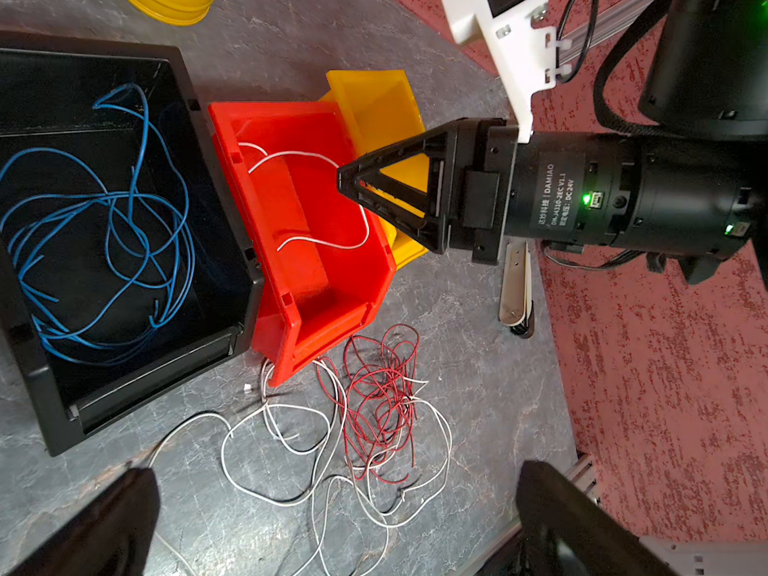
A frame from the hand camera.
gripper advance to level with the black cylindrical motor housing at (562, 196) (centimeters): 12.7
the black cylindrical motor housing at (562, 196) left or right of hand: right
